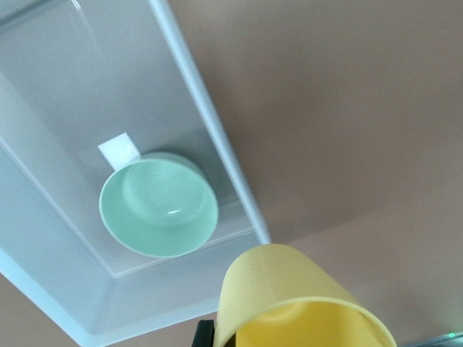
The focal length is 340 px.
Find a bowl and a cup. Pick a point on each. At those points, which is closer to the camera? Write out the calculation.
Bowl: pixel (158, 206), depth: about 40.2 cm
Cup: pixel (306, 321), depth: about 20.1 cm
Comparison: 20.1 < 40.2
Closer to the camera: cup
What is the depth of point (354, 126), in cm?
35.7
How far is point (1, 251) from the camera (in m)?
0.319
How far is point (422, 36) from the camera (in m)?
0.311
